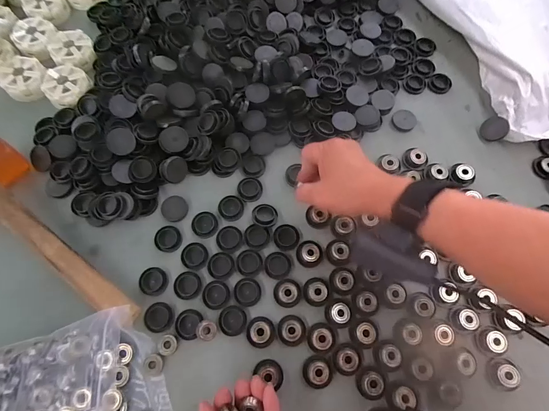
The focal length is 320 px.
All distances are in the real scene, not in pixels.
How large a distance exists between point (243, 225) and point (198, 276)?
81 mm

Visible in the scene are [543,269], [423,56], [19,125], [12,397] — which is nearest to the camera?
[543,269]

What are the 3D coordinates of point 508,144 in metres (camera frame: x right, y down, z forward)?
(0.321, -0.084, 0.443)

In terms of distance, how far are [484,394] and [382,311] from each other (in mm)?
130

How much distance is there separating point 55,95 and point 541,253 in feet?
1.84

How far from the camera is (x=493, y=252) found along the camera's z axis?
0.23 m

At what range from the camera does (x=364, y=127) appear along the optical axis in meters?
0.45

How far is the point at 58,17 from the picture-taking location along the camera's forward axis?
0.51 m

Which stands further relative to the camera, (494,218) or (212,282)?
(212,282)

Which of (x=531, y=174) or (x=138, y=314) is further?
(x=531, y=174)

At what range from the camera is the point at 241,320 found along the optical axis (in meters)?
0.37

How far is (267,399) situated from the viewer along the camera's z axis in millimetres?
292

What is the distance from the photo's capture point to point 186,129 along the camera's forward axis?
0.42m

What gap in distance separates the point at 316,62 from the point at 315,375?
42.2 cm

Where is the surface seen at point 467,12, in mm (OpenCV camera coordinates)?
(275, -275, 461)

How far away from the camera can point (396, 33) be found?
1.669ft

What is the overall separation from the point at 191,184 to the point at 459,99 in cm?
40.5

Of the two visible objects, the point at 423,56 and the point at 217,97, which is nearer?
the point at 217,97

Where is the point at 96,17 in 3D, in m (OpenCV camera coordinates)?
(-0.274, -0.289, 0.497)

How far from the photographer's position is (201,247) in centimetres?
39.6

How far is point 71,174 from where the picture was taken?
0.41 m

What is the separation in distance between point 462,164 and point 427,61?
0.583 feet

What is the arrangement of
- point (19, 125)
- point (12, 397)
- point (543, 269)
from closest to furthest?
point (543, 269)
point (12, 397)
point (19, 125)
